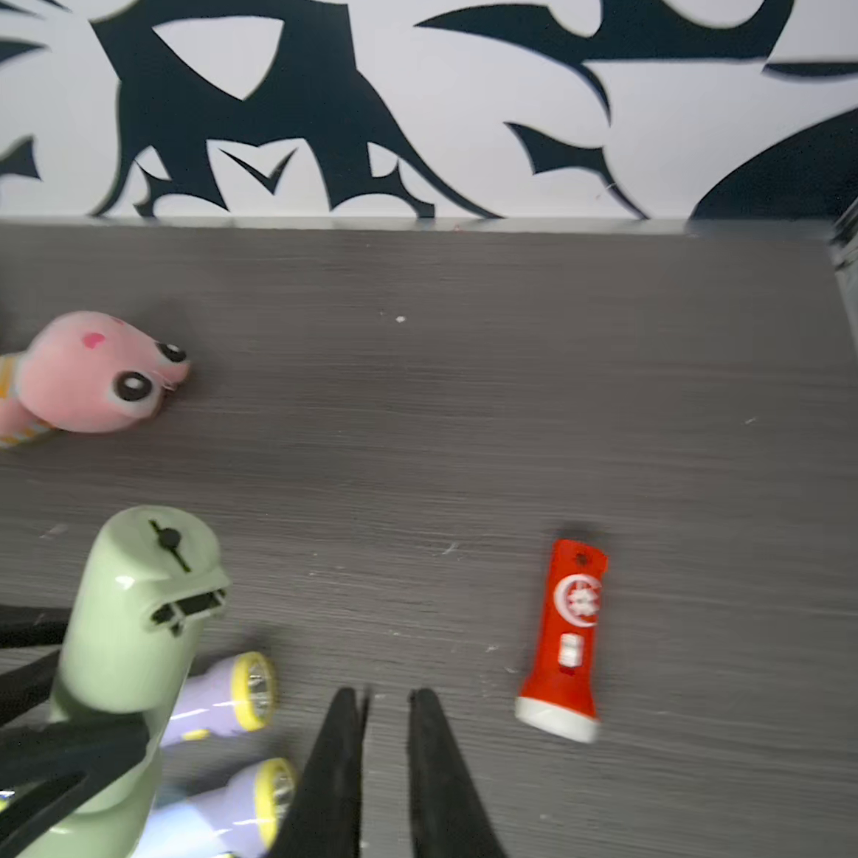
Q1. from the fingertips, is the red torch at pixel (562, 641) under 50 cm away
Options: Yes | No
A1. Yes

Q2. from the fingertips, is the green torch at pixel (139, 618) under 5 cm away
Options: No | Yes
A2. No

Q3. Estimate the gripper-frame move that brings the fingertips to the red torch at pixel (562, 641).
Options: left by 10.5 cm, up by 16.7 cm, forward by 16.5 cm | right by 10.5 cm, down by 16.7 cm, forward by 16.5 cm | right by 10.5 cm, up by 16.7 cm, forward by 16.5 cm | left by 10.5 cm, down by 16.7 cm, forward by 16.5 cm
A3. right by 10.5 cm, down by 16.7 cm, forward by 16.5 cm

